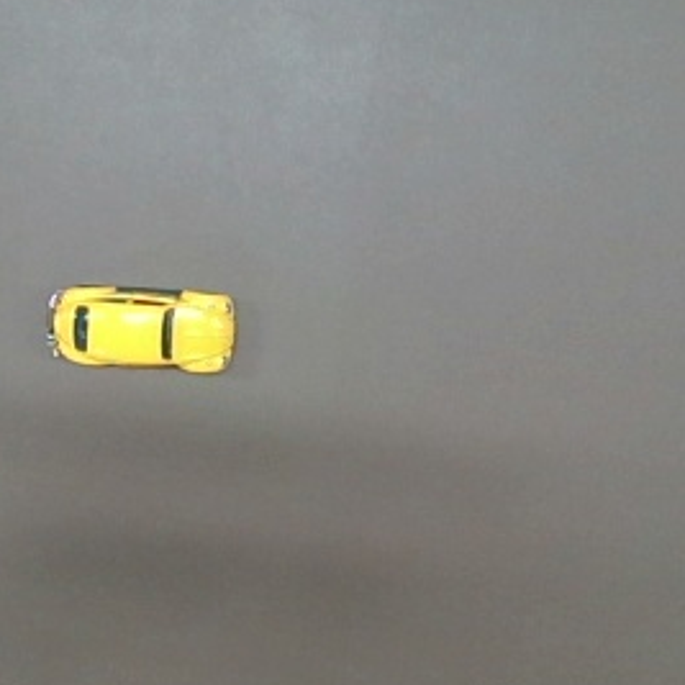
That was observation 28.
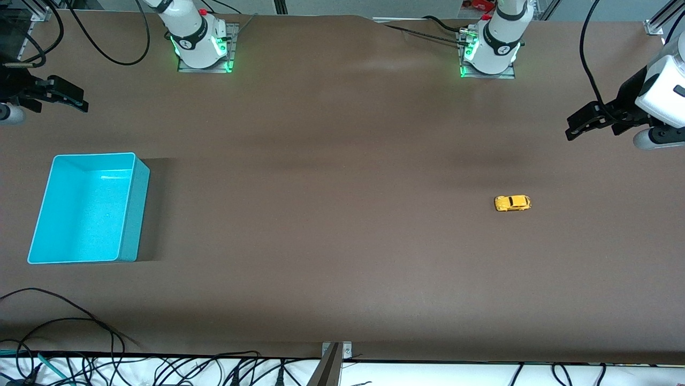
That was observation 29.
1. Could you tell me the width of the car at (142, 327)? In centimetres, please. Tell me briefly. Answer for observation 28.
Close to 4.4 centimetres.
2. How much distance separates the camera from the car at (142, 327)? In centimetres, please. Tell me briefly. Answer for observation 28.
Roughly 56.4 centimetres from the viewpoint.
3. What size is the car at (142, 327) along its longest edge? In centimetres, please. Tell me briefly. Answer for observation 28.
I'd guess 10.7 centimetres.
